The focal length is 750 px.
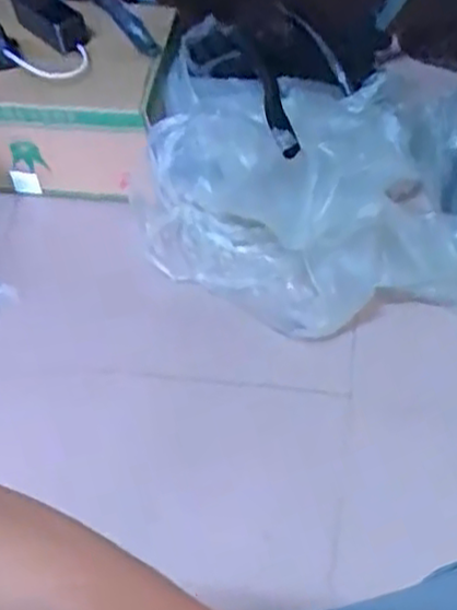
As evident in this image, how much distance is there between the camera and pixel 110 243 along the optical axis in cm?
139.2

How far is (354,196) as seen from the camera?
3.553ft

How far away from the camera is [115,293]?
1.22 meters

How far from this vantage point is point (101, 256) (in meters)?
1.41

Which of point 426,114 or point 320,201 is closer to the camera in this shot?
point 320,201

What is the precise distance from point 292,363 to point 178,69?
20.91 inches

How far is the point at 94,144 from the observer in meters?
1.29

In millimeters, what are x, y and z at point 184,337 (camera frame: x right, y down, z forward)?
(-67, 53, 1181)

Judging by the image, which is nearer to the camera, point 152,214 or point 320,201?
point 320,201

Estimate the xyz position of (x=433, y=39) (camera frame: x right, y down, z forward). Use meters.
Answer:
(0.395, -0.498, 1.497)

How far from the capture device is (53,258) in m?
1.45

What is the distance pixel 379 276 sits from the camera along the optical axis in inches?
43.93

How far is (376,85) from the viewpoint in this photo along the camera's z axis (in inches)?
47.35

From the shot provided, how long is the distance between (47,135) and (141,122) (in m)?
0.15

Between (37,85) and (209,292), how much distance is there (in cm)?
40.1

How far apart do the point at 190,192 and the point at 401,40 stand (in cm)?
54.9

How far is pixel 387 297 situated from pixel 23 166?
649 millimetres

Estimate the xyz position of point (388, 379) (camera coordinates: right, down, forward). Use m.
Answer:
(0.240, 0.111, 1.102)

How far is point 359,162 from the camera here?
1.08 metres

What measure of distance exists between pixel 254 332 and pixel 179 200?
0.26 meters
